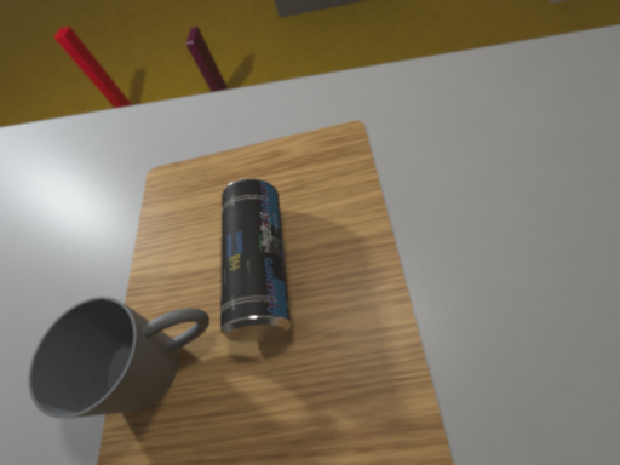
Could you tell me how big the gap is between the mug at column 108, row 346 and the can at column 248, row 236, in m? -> 0.01 m
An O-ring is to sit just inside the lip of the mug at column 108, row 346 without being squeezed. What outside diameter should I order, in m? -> 0.08 m
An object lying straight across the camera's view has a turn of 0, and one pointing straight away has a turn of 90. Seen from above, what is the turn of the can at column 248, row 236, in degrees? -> 83°
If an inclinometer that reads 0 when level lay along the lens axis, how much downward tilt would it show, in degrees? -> 58°
